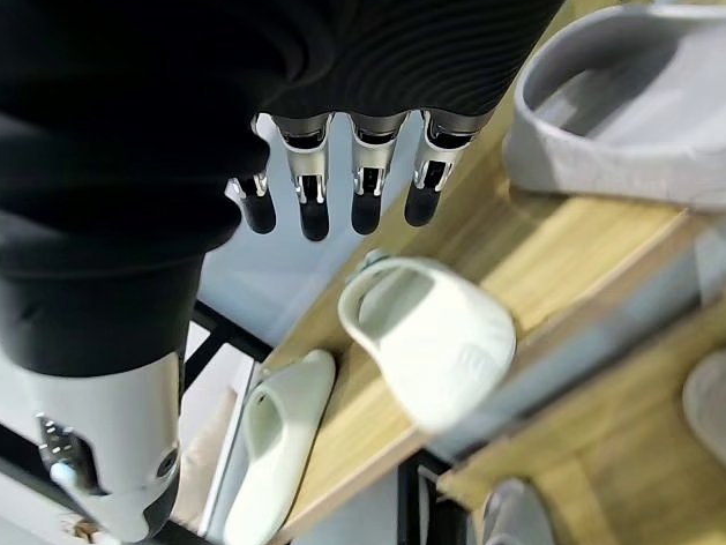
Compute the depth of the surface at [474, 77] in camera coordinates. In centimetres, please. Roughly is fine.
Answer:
8
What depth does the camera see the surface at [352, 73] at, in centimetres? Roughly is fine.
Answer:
7
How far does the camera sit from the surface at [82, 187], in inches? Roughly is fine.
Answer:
2
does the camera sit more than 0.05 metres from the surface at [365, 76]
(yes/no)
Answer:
yes
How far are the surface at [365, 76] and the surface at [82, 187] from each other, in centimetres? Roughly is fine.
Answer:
5
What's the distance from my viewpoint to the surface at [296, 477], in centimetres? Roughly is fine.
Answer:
29
